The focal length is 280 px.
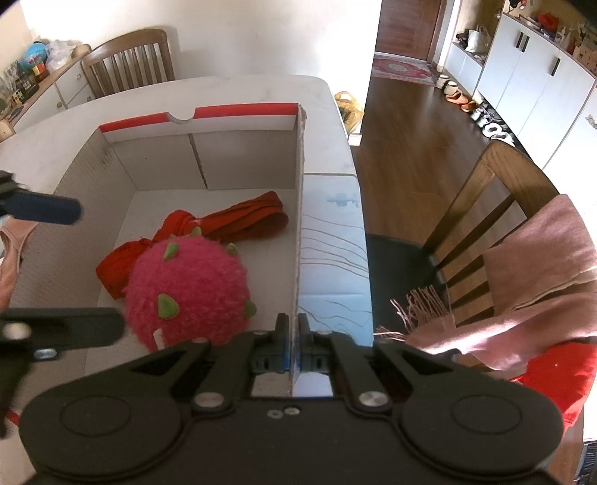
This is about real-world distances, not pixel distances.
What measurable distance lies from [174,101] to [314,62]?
2.787 ft

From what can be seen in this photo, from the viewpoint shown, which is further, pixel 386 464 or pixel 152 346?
pixel 152 346

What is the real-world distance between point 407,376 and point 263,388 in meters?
0.162

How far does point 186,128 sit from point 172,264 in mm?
135

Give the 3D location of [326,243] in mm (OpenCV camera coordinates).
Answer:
(30, -11, 269)

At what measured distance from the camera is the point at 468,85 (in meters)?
1.717

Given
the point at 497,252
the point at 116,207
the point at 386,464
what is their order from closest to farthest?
the point at 386,464 < the point at 116,207 < the point at 497,252

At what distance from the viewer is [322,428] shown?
0.047 meters

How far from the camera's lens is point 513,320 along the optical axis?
1.009 ft

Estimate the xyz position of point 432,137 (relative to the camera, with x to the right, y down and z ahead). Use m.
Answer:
(0.865, -0.743, 1.498)

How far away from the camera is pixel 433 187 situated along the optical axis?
1.282 metres

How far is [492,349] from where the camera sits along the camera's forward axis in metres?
0.356

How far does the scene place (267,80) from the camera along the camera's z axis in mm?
427

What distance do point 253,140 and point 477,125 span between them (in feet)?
7.169

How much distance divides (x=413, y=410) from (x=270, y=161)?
24.9cm

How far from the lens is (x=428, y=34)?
185.1 centimetres

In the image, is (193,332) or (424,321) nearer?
(193,332)

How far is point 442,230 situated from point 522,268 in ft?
0.857

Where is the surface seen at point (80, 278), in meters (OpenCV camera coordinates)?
(-0.204, 0.022, 0.206)

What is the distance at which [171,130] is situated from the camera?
223 millimetres

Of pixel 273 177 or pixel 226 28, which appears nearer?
pixel 273 177

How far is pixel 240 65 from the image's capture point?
972 mm

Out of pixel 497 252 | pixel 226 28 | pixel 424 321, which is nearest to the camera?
pixel 497 252
